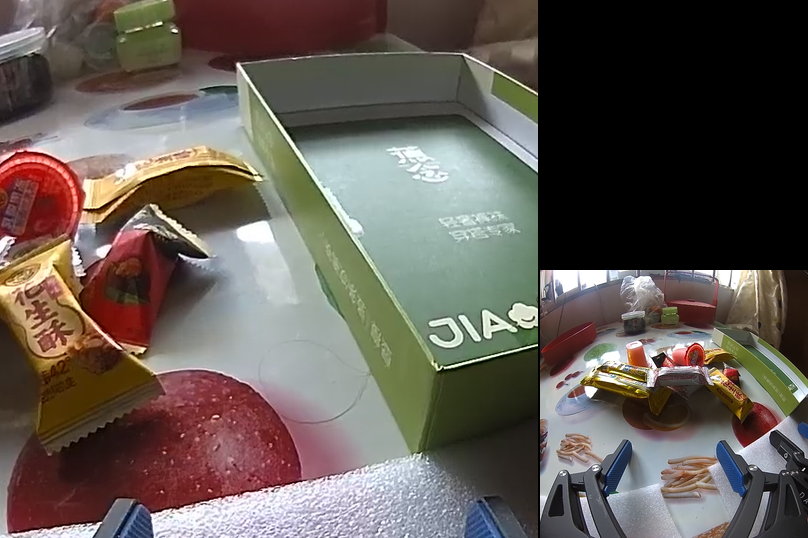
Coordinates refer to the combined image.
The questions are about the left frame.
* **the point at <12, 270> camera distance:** 17.6 cm.
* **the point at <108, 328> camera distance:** 17.7 cm.
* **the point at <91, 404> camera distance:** 14.6 cm.
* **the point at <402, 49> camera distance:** 48.4 cm.
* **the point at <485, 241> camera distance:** 20.7 cm.
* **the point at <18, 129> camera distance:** 36.6 cm.
